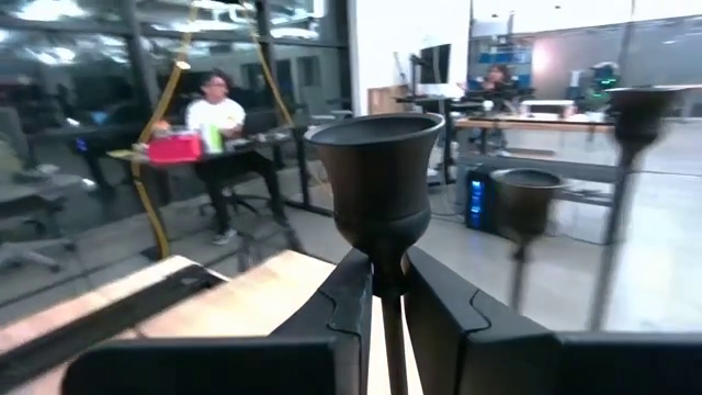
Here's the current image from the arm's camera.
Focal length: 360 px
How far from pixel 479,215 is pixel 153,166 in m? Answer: 2.30
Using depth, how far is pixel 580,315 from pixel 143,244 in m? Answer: 3.07
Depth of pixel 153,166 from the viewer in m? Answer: 2.05
